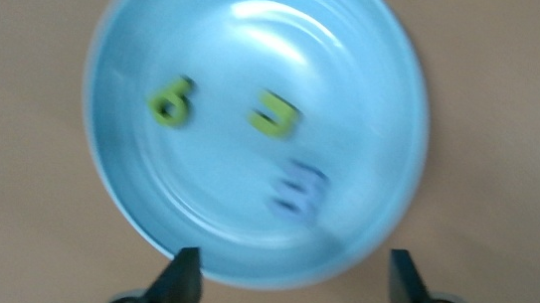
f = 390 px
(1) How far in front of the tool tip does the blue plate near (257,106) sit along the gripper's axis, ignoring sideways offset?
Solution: Around 7.6 centimetres to go.
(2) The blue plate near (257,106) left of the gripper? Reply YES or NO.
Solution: YES
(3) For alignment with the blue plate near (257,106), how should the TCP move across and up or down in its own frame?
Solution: Go 2.7 centimetres left and 7.0 centimetres up.
